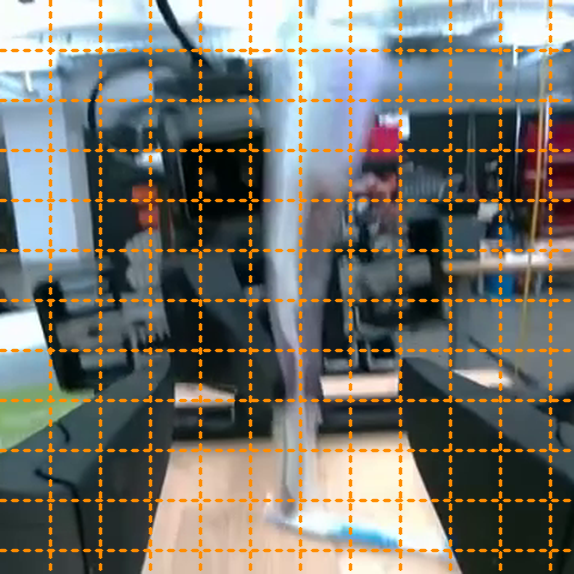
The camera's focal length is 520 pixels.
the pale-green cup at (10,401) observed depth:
36.1 cm
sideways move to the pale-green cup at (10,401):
17.0 cm to the left
